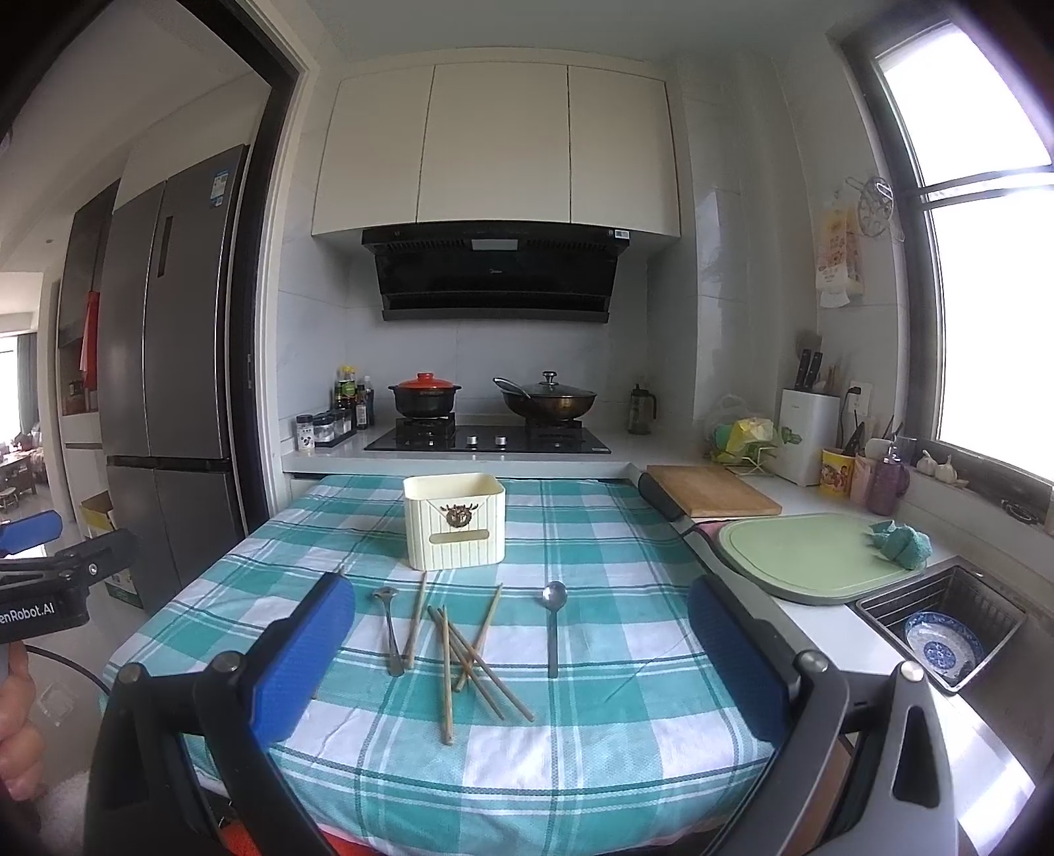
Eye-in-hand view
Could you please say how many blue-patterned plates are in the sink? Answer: There is one blue-patterned plate in the sink.
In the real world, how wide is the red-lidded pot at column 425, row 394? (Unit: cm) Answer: Roughly 20.6 centimeters
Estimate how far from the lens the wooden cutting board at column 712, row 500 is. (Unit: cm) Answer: Roughly 74.5 centimeters
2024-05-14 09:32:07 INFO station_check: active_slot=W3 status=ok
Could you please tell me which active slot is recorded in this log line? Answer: The active slot recorded is W3.
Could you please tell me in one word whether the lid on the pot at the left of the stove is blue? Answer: Red
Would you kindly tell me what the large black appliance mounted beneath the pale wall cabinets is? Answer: A range hood
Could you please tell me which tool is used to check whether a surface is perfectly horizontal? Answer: A spirit level
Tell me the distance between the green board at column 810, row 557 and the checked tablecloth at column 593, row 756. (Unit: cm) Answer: Roughly 44.9 centimeters
